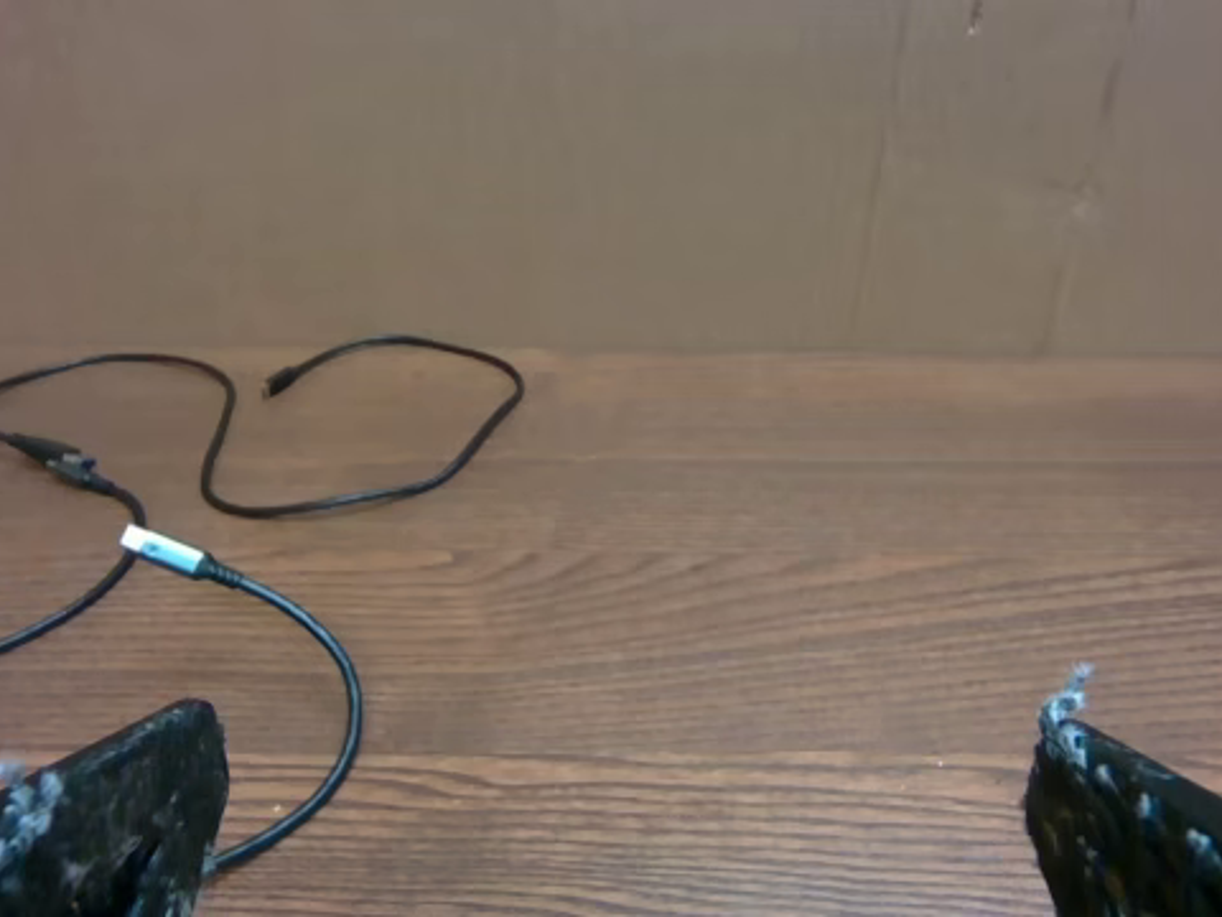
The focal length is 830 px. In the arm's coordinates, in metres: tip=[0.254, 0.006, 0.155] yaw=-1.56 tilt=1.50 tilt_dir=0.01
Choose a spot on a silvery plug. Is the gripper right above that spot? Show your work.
Silvery plug: pixel (166, 554)
Going straight down, the gripper lands: below the picture
Error right in the picture ~ -0.174 m
Error up in the picture ~ 0.183 m
Picture right, in the arm's axes = (cos(yaw), sin(yaw)) = (cos(-1.56), sin(-1.56)) = (0.011, -1.000)
Picture up, in the arm's axes = (-sin(yaw), cos(yaw)) = (1.000, 0.011)
Move = error right * picture right + error up * picture up = -0.174 * (0.011, -1.000) + 0.183 * (1.000, 0.011) = (0.181, 0.176) m
New position = tip + move = (0.254, 0.006) + (0.181, 0.176) = (0.435, 0.182) m
Distance to move = sqrt(0.181**2 + 0.176**2) = 0.252 m
Lined up (within 0.02 m)? 0.252 >= 0.02, so no
